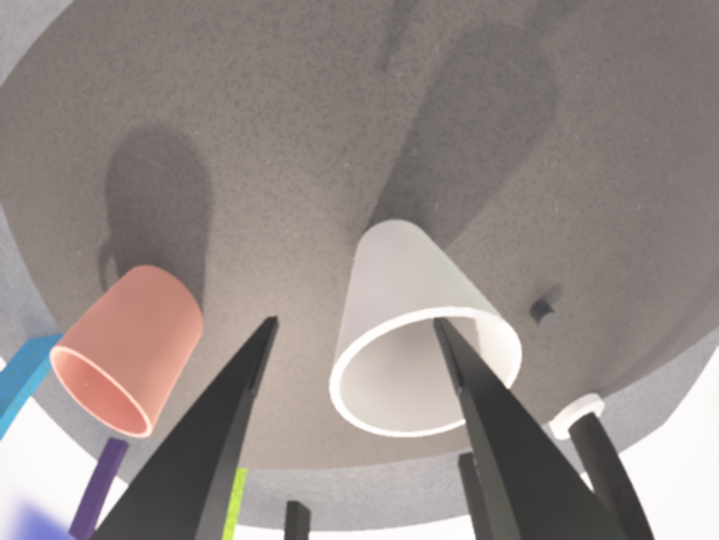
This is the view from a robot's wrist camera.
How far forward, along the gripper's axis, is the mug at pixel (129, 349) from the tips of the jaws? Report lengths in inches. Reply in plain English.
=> Around 0.6 inches to go.
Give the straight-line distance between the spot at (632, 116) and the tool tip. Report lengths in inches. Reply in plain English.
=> Around 10.7 inches to the spot at (632, 116).
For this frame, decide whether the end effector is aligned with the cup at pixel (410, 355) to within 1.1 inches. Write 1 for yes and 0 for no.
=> 0
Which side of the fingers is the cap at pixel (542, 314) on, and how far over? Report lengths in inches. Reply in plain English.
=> Close to 6.1 inches to the right.
